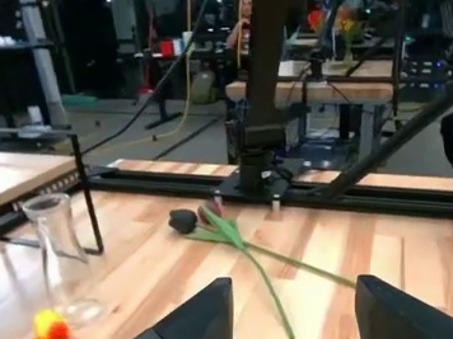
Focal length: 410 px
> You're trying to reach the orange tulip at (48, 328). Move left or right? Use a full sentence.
To line up with the orange tulip at (48, 328), the gripper must shift left.
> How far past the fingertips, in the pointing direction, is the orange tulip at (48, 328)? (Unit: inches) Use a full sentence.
Depth-wise, along the approach, the orange tulip at (48, 328) lies in front of the fingers by 10.1in.
